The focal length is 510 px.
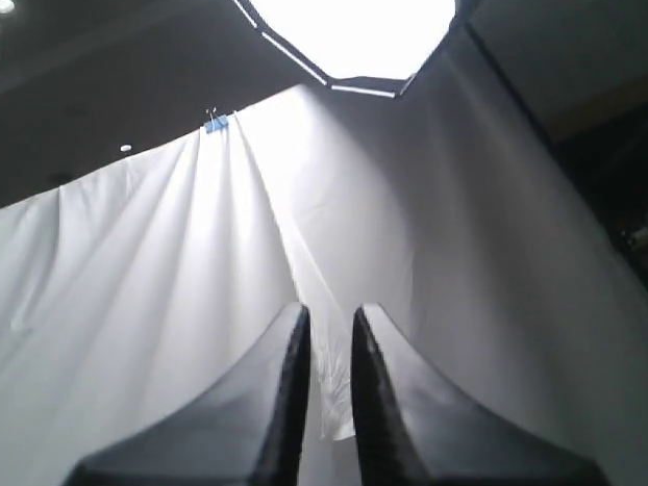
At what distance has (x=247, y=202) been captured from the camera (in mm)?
977

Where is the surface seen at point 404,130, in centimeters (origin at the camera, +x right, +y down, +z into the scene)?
(16.0, -22.3, 100.8)

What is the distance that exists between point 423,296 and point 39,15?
1.841 m

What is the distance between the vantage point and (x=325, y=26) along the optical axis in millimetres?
881

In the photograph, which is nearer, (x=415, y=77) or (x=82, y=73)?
(x=415, y=77)

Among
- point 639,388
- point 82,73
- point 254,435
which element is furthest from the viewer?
point 82,73

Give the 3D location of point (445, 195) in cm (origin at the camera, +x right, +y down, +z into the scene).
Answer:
(23.3, -9.2, 98.4)

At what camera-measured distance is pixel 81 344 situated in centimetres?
93.2

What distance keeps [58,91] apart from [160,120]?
0.452 metres

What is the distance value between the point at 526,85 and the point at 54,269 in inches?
40.06

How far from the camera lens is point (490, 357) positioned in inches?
36.30

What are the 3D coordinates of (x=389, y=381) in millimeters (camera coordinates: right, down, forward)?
(10, 22, 82)

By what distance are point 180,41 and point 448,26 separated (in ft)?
5.728

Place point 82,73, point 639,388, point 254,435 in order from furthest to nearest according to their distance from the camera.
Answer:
point 82,73, point 639,388, point 254,435

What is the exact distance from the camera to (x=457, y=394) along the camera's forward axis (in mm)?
79

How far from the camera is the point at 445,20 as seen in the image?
0.811 m

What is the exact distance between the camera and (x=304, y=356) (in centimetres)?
10.8

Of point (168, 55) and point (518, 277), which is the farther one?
point (168, 55)

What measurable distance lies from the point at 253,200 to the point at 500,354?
0.528 meters

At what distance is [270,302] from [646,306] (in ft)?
2.166

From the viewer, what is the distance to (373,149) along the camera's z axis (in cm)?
100.1

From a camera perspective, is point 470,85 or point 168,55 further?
point 168,55

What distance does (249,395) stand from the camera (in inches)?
3.00
